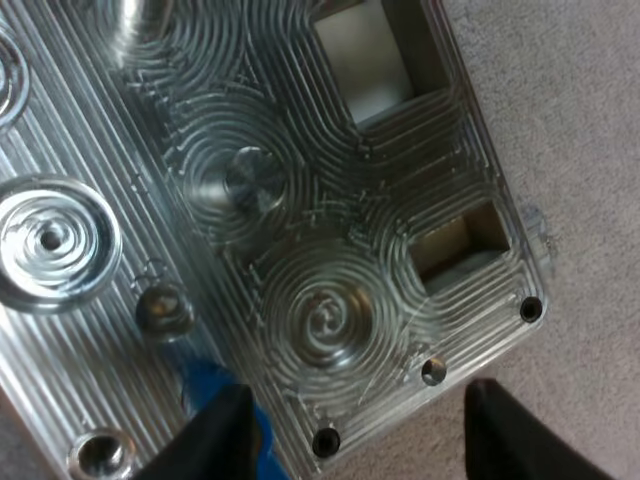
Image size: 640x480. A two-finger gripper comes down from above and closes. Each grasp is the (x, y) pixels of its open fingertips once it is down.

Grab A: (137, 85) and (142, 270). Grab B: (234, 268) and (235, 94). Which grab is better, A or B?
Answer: B

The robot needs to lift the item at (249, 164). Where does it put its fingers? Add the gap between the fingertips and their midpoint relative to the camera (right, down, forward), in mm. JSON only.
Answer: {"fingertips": [[224, 117], [236, 245]], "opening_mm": 37, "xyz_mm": [-28, -20, 178]}

